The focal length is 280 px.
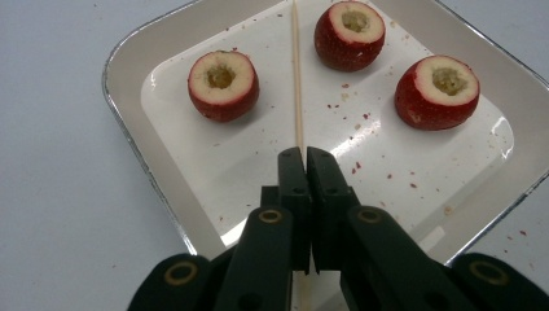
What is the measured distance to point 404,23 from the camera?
14.7 centimetres

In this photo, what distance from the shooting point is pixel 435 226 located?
10.8cm

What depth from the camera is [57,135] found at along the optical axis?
127 millimetres

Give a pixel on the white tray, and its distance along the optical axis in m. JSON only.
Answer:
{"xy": [123, 110], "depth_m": 0.114}

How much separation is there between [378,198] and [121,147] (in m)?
0.113

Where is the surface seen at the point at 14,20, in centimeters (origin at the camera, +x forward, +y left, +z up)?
(15.5, 14.4, 7.5)

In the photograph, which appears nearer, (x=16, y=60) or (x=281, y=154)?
(x=281, y=154)

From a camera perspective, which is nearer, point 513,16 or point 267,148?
point 267,148

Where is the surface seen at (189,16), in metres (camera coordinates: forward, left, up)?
(0.135, 0.041, 0.067)

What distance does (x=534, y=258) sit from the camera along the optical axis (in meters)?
0.106

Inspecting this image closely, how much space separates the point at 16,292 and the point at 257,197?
94mm

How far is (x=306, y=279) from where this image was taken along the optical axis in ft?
0.324

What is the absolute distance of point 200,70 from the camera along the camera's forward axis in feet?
0.376

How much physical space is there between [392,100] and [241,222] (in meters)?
0.088

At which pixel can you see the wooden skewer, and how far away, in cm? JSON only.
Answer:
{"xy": [297, 78], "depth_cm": 13.5}

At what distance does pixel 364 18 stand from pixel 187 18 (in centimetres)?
8.4

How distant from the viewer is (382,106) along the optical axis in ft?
0.421

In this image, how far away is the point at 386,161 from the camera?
0.118 metres

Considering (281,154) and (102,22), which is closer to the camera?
(281,154)
